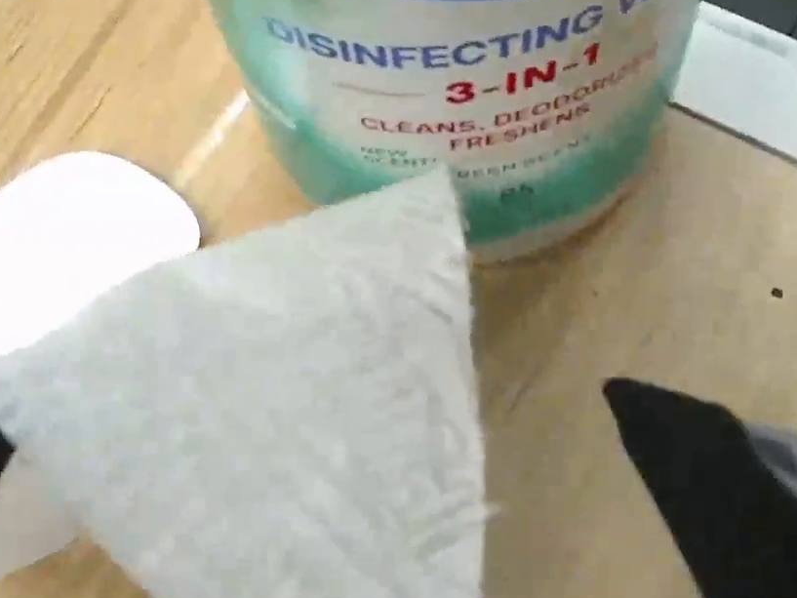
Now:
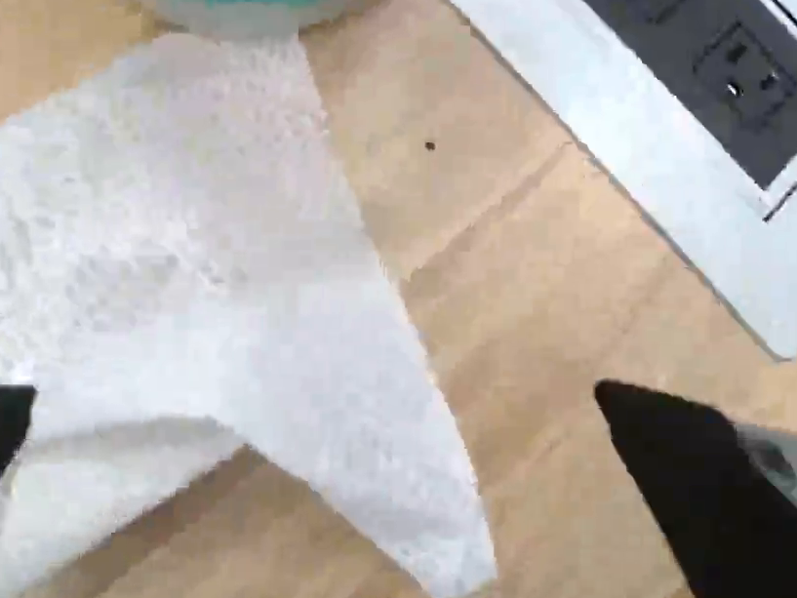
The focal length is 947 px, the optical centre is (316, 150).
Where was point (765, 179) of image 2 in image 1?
out of view
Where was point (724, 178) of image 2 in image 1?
out of view
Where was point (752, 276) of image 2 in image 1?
out of view
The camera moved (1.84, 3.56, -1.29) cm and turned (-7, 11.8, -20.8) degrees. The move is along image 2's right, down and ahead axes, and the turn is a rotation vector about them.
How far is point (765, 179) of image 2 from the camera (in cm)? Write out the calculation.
Same point in image 1: out of view, so can't triangulate
Depth ≈ 26.8 cm
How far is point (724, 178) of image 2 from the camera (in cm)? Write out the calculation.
Same point in image 1: out of view, so can't triangulate
Depth ≈ 26.4 cm
